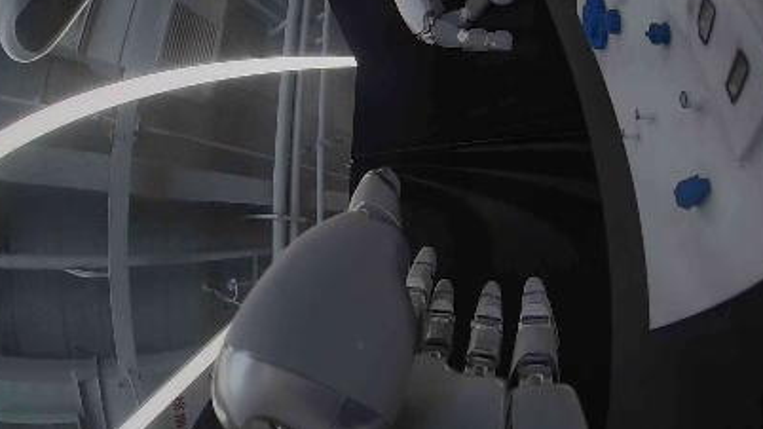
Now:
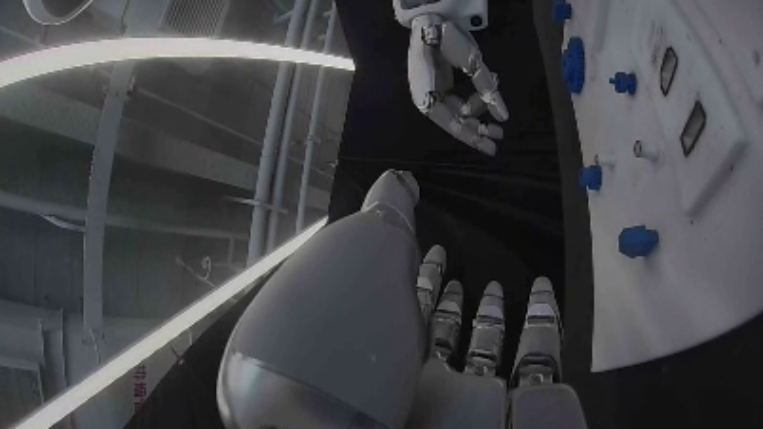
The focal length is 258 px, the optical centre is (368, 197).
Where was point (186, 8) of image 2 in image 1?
[182, 38]
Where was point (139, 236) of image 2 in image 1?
[163, 271]
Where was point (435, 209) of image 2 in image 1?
[458, 191]
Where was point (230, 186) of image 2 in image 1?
[247, 205]
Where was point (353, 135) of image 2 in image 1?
[365, 131]
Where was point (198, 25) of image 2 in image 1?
[195, 53]
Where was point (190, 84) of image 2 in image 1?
[195, 112]
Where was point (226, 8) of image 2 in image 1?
[221, 31]
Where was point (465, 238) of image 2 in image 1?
[492, 214]
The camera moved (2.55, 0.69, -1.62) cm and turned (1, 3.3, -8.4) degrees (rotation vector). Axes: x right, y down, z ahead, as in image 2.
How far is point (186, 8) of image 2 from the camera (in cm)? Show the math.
Same point in image 1: (182, 38)
Lens distortion: too large to triangulate
Estimated depth ~ 182.6 cm
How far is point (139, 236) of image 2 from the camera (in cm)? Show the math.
Same point in image 1: (163, 271)
Lens distortion: too large to triangulate
Estimated depth ~ 178.5 cm
